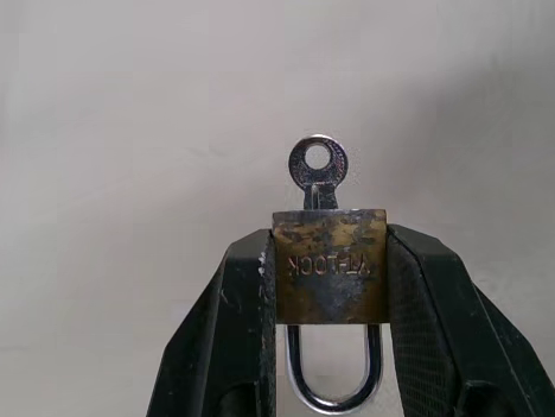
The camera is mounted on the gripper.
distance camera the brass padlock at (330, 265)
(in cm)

The camera is 9.4 cm from the brass padlock at (330, 265).

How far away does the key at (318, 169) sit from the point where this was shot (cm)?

It's 10.1 cm away.

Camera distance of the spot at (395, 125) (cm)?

About 15.2 cm from the camera.

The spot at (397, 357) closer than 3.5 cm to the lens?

no

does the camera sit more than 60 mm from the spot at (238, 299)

yes

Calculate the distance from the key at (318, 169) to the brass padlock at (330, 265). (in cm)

~2.1 cm

